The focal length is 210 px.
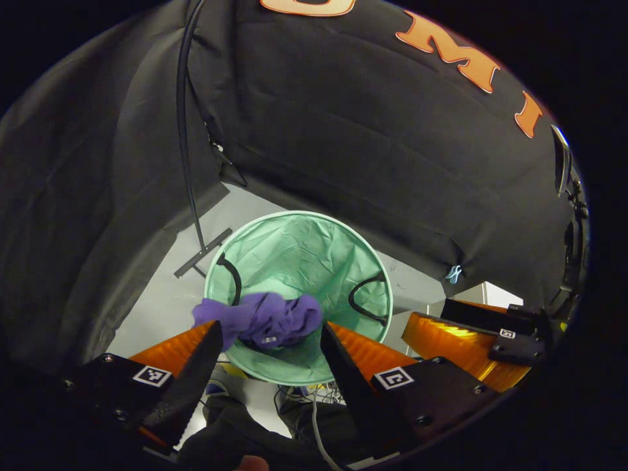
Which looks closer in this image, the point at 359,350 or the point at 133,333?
the point at 359,350

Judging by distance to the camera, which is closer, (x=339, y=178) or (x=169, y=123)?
(x=169, y=123)

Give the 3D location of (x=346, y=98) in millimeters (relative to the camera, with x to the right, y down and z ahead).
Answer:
(142, -541, 583)

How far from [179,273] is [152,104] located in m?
0.78

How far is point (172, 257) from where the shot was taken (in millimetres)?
776

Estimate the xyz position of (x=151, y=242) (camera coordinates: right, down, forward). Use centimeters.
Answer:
(-70.4, 3.2, 71.3)

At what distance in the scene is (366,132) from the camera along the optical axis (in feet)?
2.21

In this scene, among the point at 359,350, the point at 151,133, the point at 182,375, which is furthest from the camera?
the point at 151,133

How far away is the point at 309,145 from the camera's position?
77.9 cm

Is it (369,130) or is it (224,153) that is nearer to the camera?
(369,130)

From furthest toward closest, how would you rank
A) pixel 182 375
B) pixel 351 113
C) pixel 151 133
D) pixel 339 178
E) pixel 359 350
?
pixel 339 178 > pixel 351 113 > pixel 151 133 > pixel 359 350 > pixel 182 375

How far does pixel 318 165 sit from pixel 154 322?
1071 mm

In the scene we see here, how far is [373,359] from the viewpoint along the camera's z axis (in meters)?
0.10

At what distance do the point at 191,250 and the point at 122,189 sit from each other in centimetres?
43.9

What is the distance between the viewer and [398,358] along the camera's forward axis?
0.315 ft

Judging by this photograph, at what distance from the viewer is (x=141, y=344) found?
1.911 ft

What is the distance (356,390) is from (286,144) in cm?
89.8

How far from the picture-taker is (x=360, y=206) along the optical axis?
965 millimetres

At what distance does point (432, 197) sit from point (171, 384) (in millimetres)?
981

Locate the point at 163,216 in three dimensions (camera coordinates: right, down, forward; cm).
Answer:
(-63.9, -9.7, 72.9)

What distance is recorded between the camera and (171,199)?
725mm

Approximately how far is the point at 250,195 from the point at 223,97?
1.849 feet

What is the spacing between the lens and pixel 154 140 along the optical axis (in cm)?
49.7
